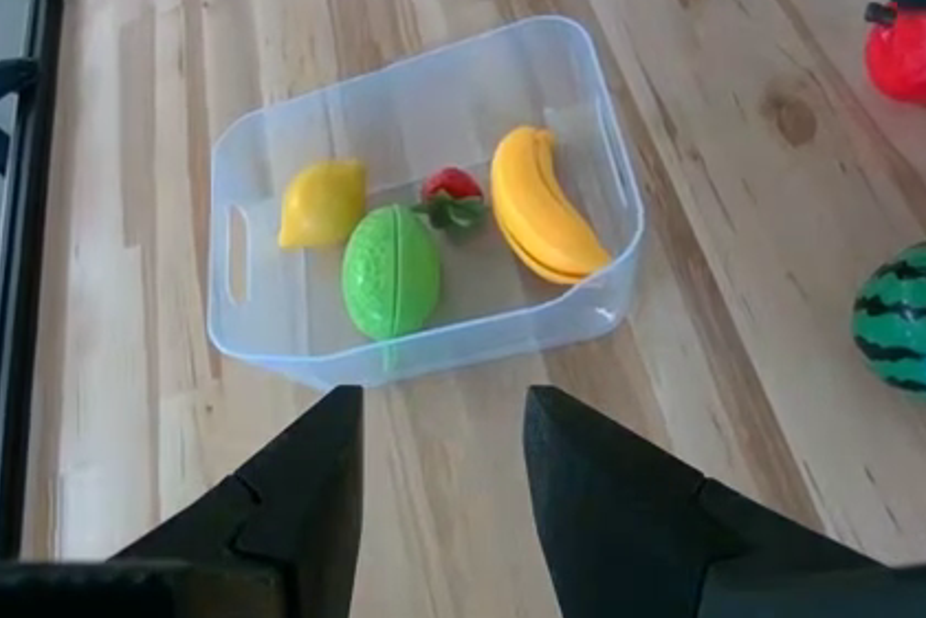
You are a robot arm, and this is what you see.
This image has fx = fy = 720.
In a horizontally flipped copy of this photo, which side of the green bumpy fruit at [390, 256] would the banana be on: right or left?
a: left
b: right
a
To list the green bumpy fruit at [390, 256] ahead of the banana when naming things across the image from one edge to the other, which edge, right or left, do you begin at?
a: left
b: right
a
